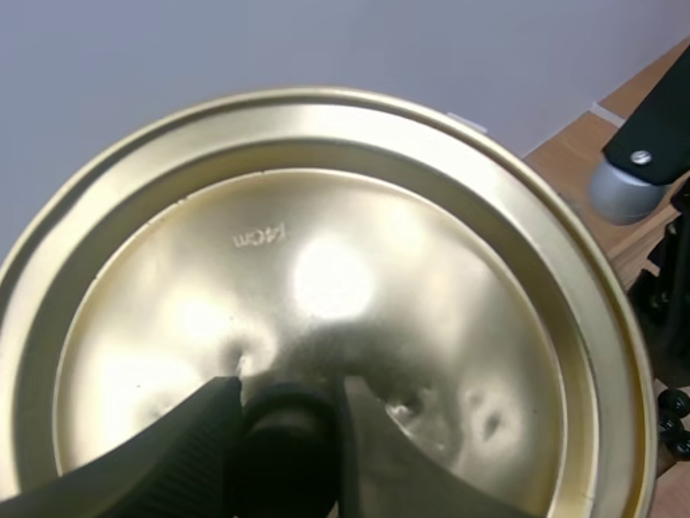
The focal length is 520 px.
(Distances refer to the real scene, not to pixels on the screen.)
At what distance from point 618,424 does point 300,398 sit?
77 mm

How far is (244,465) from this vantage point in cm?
10.7

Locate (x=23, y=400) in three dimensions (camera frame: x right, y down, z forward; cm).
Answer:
(-8.2, 3.6, 13.0)

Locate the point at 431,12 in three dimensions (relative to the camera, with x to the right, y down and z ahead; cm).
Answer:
(6.4, -18.2, 38.7)

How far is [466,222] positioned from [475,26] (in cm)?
34.1

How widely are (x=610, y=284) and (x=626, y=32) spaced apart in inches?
20.60

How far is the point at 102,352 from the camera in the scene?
0.137 meters

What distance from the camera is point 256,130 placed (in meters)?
0.130

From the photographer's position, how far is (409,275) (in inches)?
5.34

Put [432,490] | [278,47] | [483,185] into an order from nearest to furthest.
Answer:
[432,490], [483,185], [278,47]

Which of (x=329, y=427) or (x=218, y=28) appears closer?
(x=329, y=427)

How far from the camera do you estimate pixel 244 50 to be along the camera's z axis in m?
0.328

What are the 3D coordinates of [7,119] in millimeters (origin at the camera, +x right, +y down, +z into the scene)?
(-183, -75, 280)

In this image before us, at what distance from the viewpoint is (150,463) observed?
0.078 m

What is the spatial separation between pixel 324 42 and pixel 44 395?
29.3 cm

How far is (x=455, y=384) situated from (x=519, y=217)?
0.149 ft

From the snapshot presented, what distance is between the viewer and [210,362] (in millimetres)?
136

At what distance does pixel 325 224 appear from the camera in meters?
0.137

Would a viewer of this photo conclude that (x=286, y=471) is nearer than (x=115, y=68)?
Yes

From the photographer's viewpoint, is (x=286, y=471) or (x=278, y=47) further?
(x=278, y=47)

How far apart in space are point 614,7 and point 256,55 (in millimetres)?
369

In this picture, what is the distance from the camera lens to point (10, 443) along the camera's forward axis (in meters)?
0.128

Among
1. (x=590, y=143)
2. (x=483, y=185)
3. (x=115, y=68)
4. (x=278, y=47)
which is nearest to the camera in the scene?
(x=483, y=185)
